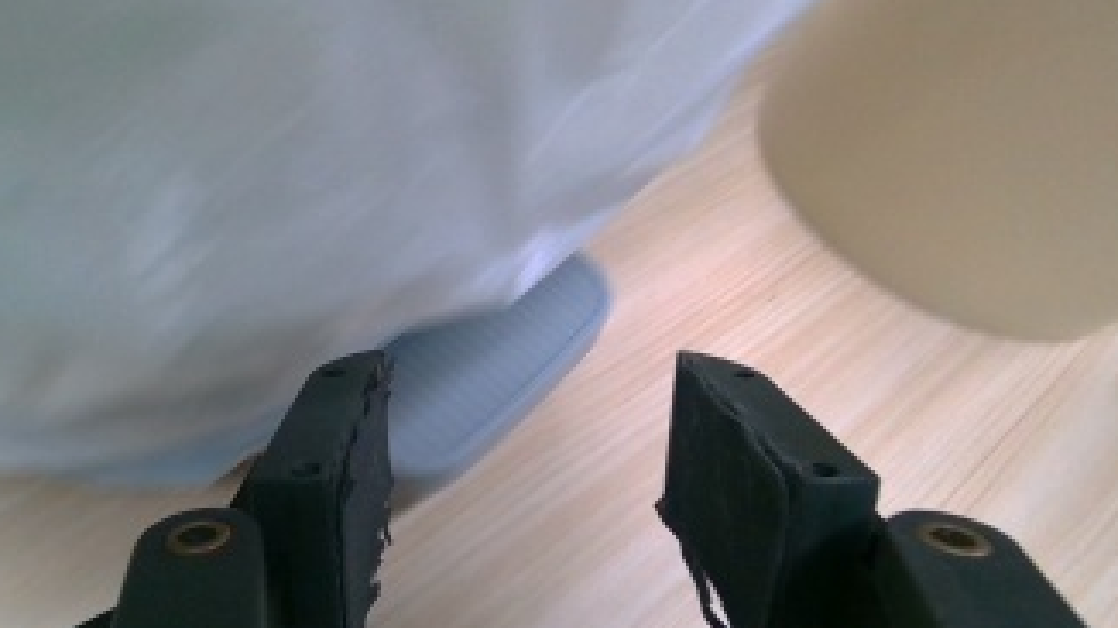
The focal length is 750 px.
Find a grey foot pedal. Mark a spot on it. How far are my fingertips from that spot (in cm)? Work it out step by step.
Where the fingertips would meet: pixel (533, 427), depth ≈ 11.4 cm
Grey foot pedal: pixel (488, 368), depth ≈ 17.7 cm
Ahead = object depth - fingertip depth = 17.7 - 11.4 = 6.3 cm
Right of the fingertips ≈ -0.5 cm
Down from the fingertips ≈ -1.0 cm
Straight-line distance = sqrt(ahead^2 + right^2 + down^2) = sqrt(6.3^2 + (-0.5)^2 + (-1.0)^2) = 6.4 cm
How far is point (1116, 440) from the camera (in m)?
0.21
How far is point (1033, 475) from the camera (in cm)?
20.1
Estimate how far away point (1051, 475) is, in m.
0.20
